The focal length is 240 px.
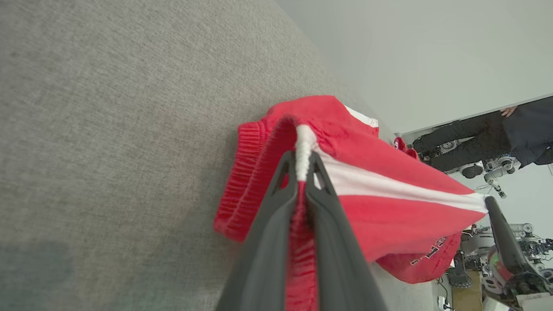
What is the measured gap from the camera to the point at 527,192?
2612 millimetres

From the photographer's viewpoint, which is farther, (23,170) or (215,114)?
(215,114)

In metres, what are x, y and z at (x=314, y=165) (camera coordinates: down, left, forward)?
(0.004, -0.015, 0.095)

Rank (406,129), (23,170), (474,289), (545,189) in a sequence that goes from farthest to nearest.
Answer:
(545,189), (474,289), (406,129), (23,170)

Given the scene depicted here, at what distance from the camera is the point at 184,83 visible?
0.15 meters

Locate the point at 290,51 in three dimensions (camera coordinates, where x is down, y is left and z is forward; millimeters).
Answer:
(-119, -16, 269)

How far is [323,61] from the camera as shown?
345 millimetres

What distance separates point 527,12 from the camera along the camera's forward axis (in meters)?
0.53

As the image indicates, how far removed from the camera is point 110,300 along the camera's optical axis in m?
0.11

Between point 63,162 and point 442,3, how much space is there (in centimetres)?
76.3

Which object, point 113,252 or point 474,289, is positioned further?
point 474,289

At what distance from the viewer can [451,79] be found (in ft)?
2.53

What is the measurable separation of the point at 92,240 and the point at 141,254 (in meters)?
0.02

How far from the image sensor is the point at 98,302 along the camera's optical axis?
0.10 meters

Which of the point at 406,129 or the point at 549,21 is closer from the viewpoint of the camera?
the point at 549,21

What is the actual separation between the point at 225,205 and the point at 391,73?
2.653ft

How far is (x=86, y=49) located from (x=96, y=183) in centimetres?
6.7

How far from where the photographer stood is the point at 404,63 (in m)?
0.73

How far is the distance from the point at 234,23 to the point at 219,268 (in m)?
0.19

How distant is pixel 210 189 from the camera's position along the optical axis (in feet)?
0.50

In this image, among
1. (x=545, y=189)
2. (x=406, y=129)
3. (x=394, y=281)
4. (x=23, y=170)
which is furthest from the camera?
(x=545, y=189)

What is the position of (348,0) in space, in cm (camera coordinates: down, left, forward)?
(-38.2, -17.7, 56.2)

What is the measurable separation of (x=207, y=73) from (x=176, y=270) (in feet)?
0.41
